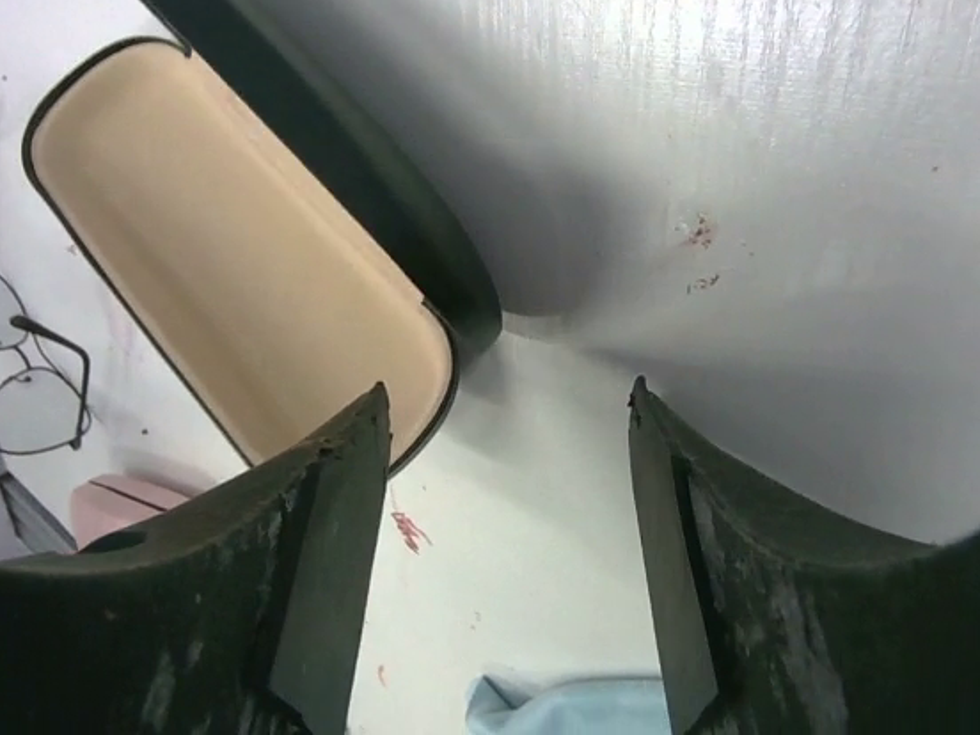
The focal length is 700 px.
The gap between the jaw tips and the light-blue cloth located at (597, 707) is about 11.1 cm.
